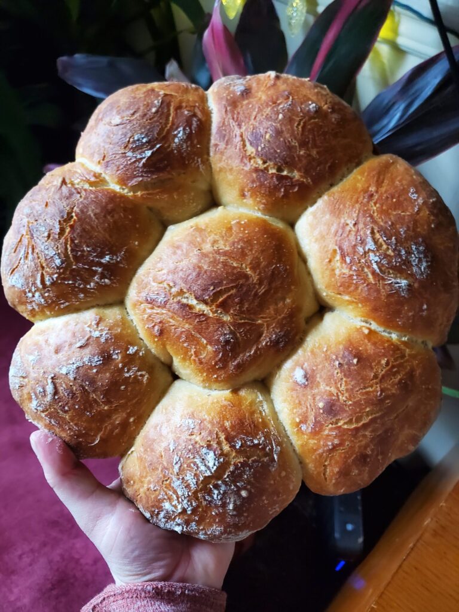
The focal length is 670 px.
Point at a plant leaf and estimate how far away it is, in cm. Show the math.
Position in the image: (104, 73)
Edges: (57, 72), (161, 76)
Apparent size = √((161 − 57)² + (76 − 72)²) = 104 px
Real size ≈ 9.0 cm
Depth = focal length × real size ÷ apparent size = 670 × 9.0 ÷ 104 = 58.0 cm
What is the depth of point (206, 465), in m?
0.389
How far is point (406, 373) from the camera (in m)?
0.396
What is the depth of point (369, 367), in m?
0.390
